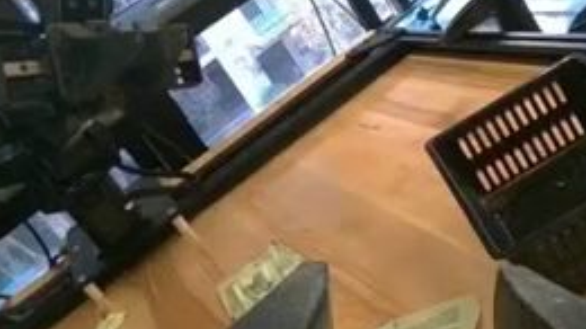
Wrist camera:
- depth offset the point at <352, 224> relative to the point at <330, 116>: -0.24m
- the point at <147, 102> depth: 0.64m
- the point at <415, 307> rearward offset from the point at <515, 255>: 0.09m
